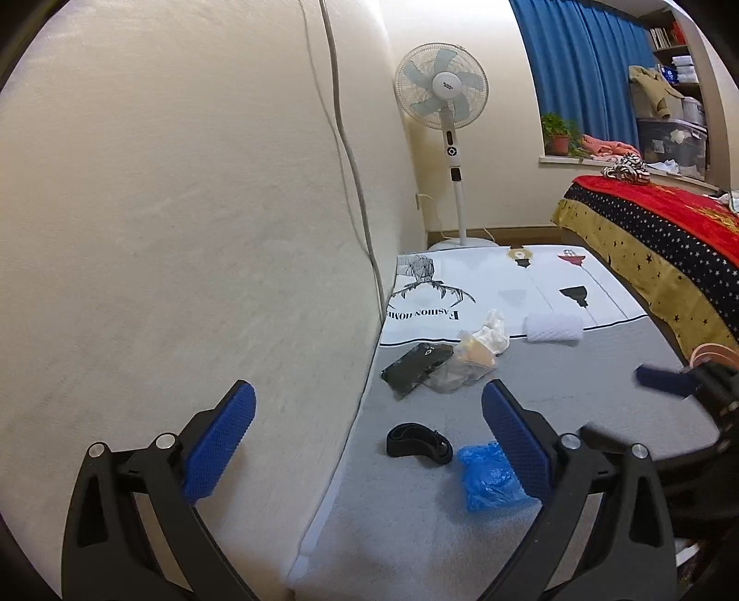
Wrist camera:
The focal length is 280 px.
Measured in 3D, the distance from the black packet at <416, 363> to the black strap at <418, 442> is 12.4 centimetres.
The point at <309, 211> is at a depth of 25.2 centimetres.
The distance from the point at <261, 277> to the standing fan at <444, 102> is 125.8 centimetres.
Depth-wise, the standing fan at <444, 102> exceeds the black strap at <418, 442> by 75.8 centimetres.
